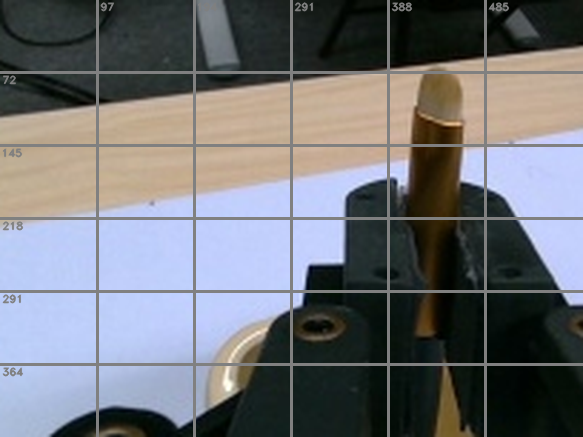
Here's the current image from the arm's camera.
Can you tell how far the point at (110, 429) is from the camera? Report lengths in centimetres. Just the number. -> 6.5
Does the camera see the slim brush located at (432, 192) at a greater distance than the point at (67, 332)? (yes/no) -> no
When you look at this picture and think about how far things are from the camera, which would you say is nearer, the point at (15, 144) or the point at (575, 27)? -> point at (15, 144)
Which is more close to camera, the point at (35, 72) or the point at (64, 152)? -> point at (64, 152)
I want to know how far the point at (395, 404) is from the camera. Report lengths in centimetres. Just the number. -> 8.3
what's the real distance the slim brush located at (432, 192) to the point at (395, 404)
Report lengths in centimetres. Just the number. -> 3.3
